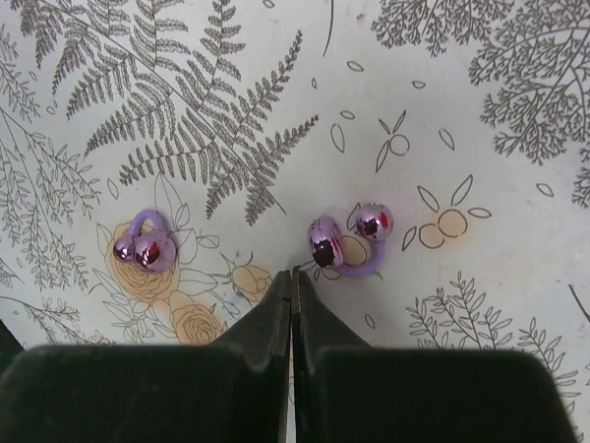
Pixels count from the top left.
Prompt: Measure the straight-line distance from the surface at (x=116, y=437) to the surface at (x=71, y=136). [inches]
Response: 7.1 inches

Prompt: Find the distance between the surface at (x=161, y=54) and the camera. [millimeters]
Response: 151 millimeters

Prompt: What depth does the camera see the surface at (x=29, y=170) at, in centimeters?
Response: 18.9 centimeters

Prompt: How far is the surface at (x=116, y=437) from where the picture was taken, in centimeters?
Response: 2.9 centimeters

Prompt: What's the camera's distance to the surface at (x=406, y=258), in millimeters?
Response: 136 millimeters

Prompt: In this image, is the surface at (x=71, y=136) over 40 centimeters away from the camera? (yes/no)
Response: no

